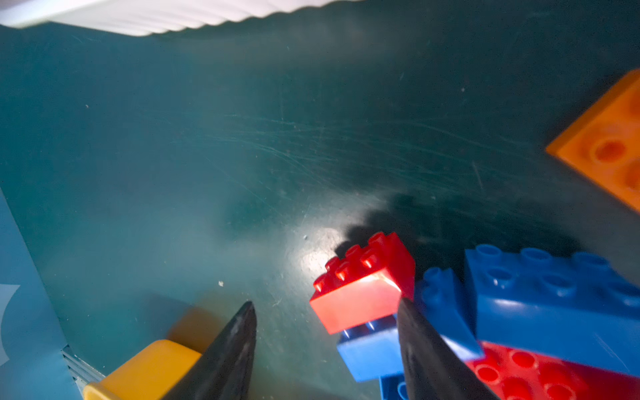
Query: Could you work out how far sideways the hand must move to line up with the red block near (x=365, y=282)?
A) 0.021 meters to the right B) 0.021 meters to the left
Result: A
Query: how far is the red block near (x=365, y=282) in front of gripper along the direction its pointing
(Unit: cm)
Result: 1.0 centimeters
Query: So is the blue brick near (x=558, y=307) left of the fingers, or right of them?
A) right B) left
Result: A
